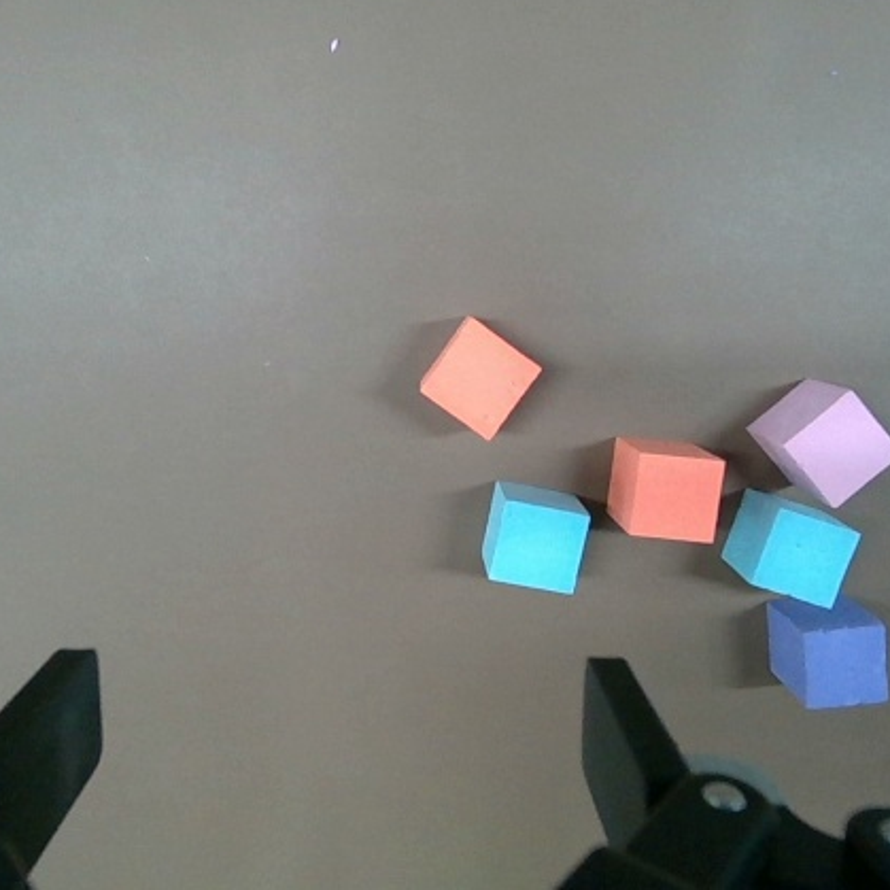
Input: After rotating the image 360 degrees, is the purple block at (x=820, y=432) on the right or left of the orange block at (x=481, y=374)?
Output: Right
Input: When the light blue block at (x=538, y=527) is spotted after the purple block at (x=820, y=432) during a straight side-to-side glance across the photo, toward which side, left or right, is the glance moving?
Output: Left
